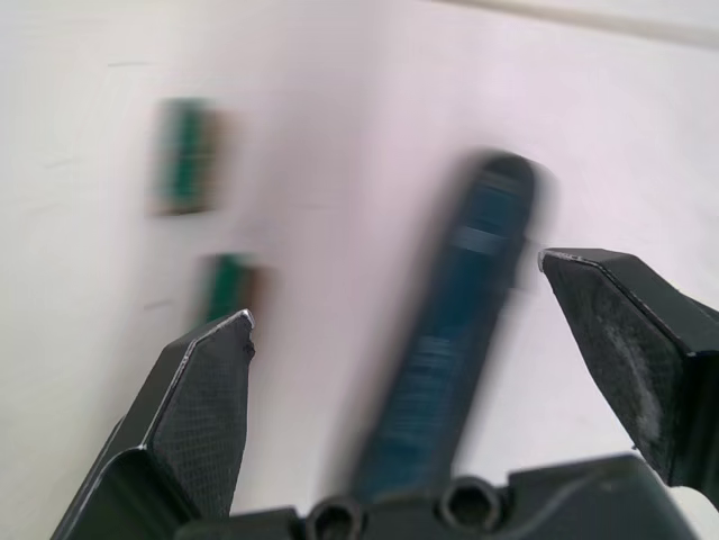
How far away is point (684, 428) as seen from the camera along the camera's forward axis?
6.4 centimetres

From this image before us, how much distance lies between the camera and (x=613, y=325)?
77mm

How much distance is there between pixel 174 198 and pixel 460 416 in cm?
14.9

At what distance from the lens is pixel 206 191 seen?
19.0 centimetres

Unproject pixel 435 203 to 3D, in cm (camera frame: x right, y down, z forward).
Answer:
(3.3, -3.1, 19.5)

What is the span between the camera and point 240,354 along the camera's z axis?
0.098 m

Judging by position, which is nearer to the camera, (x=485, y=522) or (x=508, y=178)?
(x=485, y=522)

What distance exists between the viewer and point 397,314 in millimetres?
184

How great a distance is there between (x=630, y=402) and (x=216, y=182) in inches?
6.78

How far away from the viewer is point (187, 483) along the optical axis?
67 millimetres

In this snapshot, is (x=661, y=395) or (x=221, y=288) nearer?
(x=661, y=395)

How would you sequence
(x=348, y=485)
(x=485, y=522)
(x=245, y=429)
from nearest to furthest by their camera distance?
(x=485, y=522) < (x=245, y=429) < (x=348, y=485)

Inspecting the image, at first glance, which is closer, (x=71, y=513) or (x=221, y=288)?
(x=71, y=513)

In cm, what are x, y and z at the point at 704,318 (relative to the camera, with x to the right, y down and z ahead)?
(5.1, 0.7, 6.4)

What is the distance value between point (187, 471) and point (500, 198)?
0.527 feet

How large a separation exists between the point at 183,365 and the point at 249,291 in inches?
4.31

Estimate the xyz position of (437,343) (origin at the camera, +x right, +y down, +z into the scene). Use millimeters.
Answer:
(30, 28, 174)

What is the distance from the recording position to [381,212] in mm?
194

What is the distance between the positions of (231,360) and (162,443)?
3.0cm

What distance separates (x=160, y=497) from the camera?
6.3 cm

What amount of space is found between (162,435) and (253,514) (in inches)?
0.74

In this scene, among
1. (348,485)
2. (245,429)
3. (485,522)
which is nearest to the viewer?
(485,522)

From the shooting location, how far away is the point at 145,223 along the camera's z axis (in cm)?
18.9
